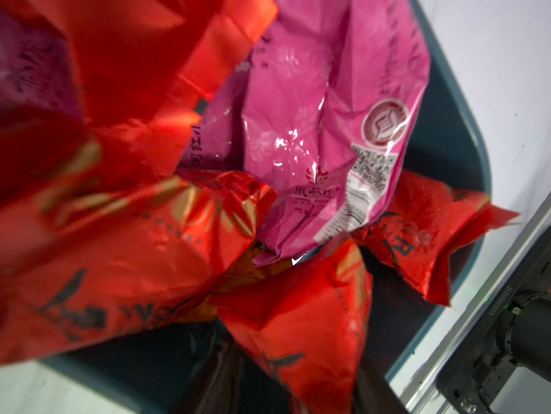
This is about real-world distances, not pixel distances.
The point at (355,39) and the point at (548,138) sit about 265 millimeters from each other.
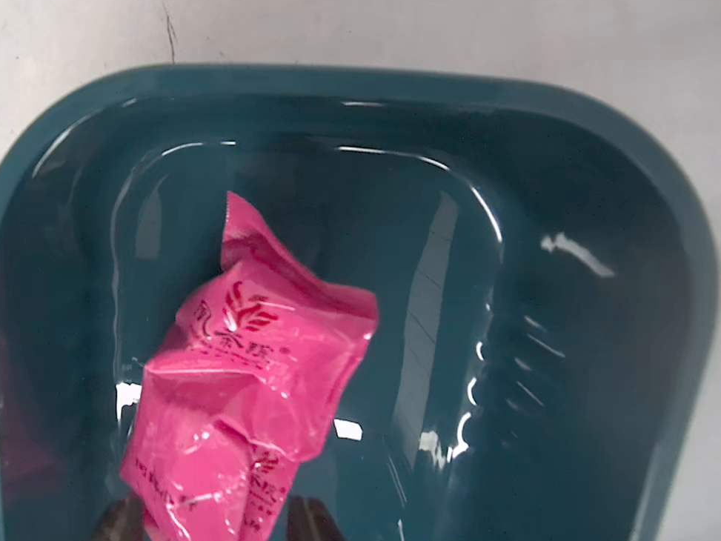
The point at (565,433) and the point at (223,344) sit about 100 millimeters from each other.
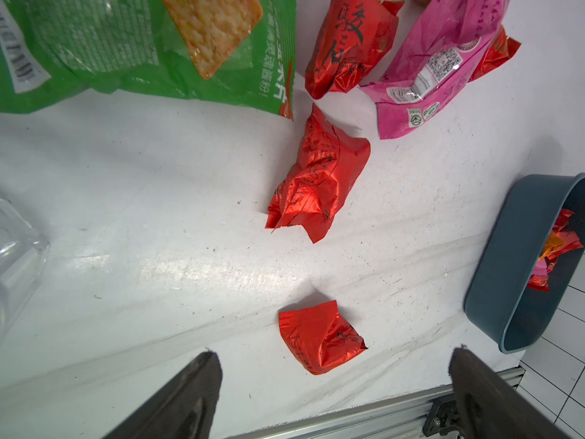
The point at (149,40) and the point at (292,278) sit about 172 millimeters from each other.
